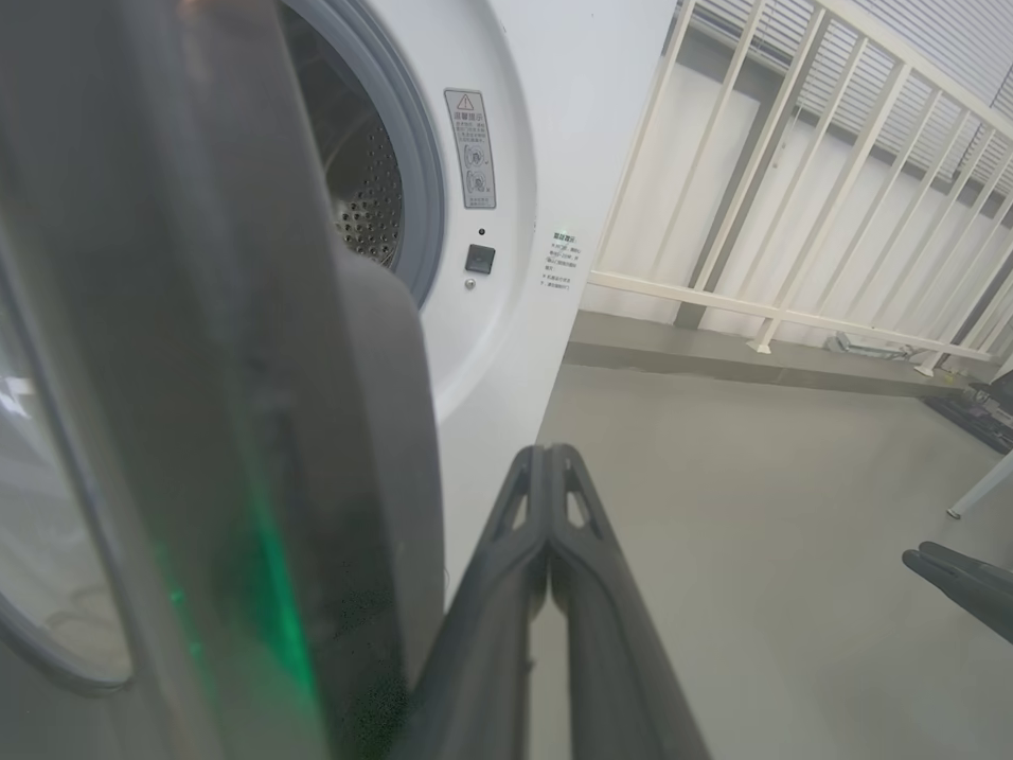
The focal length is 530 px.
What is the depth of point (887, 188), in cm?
137.6
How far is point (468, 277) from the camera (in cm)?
41.4
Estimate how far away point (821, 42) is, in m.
1.12
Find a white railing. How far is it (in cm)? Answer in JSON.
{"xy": [884, 276], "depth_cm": 154.3}
